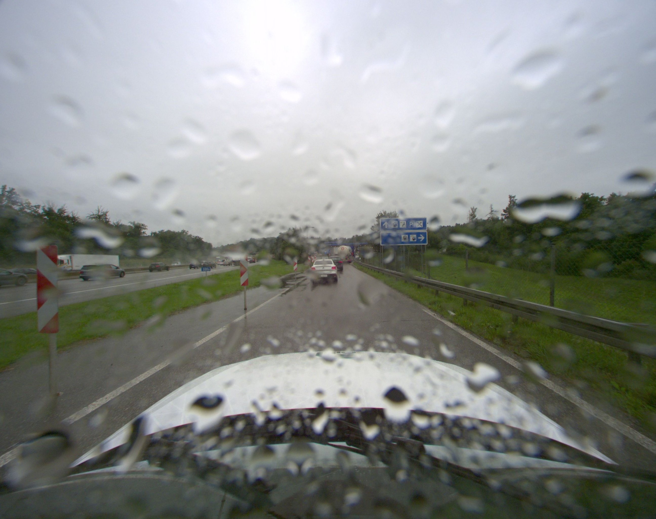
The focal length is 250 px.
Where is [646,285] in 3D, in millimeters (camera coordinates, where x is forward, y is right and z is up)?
(32107, 41043, -3532)

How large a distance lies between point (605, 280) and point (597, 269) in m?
3.21

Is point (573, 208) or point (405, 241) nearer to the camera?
point (405, 241)

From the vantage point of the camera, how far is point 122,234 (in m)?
3.19

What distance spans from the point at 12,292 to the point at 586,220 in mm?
90019

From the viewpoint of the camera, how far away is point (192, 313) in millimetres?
7403

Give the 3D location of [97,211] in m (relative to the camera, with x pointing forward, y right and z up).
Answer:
(3.07, -2.94, 0.58)

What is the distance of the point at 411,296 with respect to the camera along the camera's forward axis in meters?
9.35

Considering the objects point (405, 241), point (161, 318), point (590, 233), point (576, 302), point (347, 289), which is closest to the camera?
point (161, 318)

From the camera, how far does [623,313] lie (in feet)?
85.8

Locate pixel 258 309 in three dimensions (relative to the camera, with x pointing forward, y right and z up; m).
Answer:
(7.79, -2.37, -1.60)

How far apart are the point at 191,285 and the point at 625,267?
55.3 metres

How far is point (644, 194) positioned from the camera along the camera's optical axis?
57.0 m

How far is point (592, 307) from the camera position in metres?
28.6

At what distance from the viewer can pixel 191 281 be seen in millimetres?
15656

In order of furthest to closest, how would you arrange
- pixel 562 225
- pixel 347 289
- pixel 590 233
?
pixel 562 225, pixel 590 233, pixel 347 289

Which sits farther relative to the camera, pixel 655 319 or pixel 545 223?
pixel 545 223

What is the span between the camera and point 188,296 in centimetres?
1122

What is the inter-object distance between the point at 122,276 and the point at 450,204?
944 inches

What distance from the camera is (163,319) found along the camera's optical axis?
22.2 feet

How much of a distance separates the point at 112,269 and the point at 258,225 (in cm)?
491

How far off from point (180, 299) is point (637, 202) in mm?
92322

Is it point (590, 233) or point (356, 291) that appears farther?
point (590, 233)
